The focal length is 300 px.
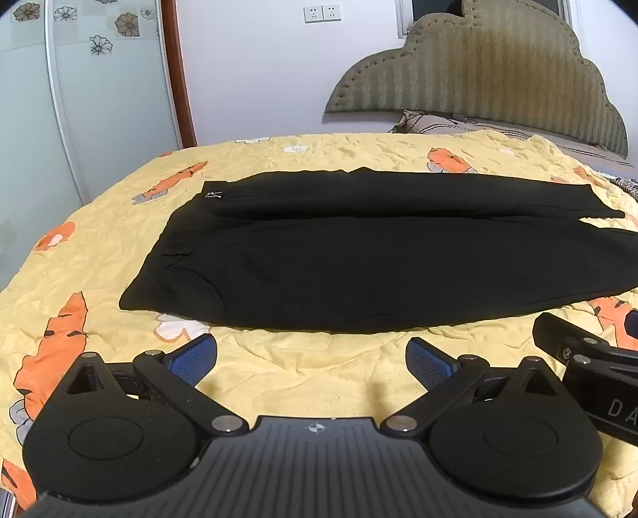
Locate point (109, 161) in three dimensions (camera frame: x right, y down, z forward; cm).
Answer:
(-77.0, -39.6, 86.4)

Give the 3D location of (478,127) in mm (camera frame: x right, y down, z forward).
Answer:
(689, -590, 1023)

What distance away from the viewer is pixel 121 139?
3.008 feet

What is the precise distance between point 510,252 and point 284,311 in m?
0.238

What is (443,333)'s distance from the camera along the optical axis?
217 mm

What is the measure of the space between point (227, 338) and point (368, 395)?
0.381 feet

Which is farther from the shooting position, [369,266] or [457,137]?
[457,137]

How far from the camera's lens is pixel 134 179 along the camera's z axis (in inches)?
24.37

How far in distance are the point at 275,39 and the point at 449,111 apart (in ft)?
3.056

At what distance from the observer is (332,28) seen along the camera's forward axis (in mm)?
1080

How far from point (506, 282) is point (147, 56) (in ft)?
5.185

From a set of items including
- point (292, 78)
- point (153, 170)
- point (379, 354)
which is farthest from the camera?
point (292, 78)

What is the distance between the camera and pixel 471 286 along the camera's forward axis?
0.788ft

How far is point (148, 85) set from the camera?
3.397ft

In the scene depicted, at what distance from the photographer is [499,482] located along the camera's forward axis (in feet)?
0.121

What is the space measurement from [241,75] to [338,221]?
52.84 inches

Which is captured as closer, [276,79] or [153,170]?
[153,170]

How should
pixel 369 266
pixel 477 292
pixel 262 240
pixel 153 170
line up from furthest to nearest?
pixel 153 170, pixel 262 240, pixel 369 266, pixel 477 292

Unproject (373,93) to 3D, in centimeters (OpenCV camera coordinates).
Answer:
(27.5, -83.1, 123.3)

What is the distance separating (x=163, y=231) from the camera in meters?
0.361

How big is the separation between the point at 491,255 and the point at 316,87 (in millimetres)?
1338

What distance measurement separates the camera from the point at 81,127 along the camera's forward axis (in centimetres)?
68.1

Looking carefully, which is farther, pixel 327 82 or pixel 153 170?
pixel 327 82
